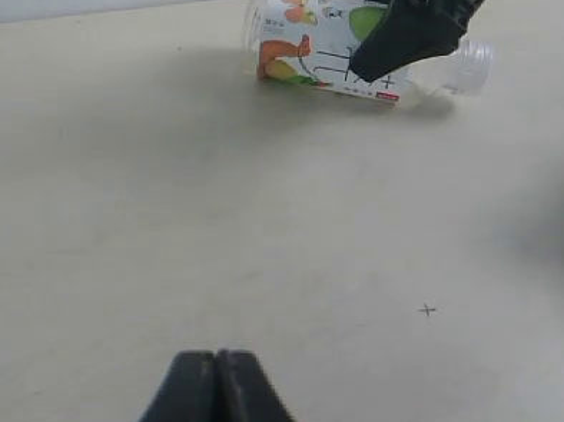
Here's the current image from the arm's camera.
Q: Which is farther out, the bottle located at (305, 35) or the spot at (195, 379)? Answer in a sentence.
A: Seen from the camera, of the bottle located at (305, 35) and the spot at (195, 379) the further one is the bottle located at (305, 35).
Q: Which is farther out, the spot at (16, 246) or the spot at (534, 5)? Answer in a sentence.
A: Seen from the camera, of the spot at (16, 246) and the spot at (534, 5) the further one is the spot at (534, 5).
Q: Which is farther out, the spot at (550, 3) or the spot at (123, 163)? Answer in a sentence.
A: Seen from the camera, of the spot at (550, 3) and the spot at (123, 163) the further one is the spot at (550, 3).
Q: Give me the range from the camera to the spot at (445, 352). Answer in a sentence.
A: The camera sees the spot at (445, 352) at a depth of 14.7 inches.
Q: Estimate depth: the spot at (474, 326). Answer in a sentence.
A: Relative to the camera, the spot at (474, 326) sits at a depth of 15.3 inches.
